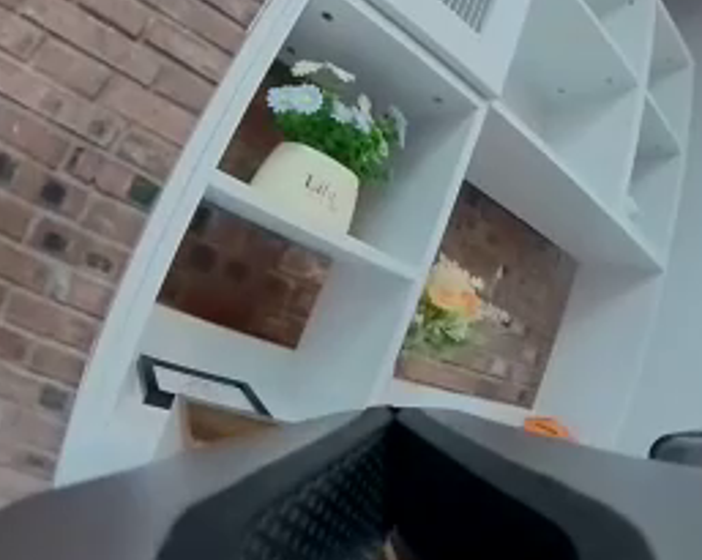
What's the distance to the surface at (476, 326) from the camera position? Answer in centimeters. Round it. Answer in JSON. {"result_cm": 57}
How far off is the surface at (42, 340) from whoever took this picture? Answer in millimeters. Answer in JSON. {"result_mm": 575}
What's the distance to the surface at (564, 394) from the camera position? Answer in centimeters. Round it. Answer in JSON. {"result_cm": 98}
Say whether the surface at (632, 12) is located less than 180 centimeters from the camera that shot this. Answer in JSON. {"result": true}
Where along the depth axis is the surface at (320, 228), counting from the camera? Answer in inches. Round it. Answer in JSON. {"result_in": 17}
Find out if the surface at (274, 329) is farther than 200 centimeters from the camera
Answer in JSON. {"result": false}
